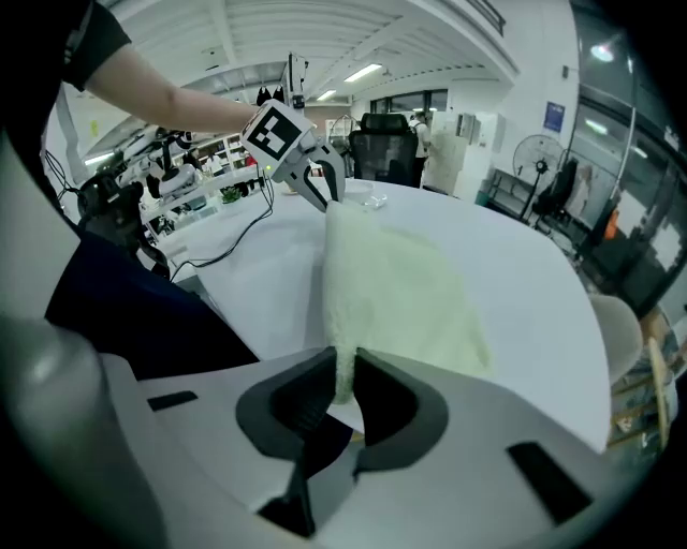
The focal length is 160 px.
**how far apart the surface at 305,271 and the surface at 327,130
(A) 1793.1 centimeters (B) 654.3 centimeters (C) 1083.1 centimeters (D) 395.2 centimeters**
(B)

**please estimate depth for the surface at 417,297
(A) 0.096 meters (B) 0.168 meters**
(B)

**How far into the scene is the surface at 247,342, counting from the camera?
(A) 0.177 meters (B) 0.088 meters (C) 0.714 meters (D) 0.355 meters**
(A)

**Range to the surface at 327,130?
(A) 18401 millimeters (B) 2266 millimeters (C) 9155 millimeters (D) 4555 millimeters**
(D)

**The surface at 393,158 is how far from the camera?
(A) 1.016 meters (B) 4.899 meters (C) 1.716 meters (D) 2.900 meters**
(A)

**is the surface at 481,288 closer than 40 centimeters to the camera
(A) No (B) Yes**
(B)

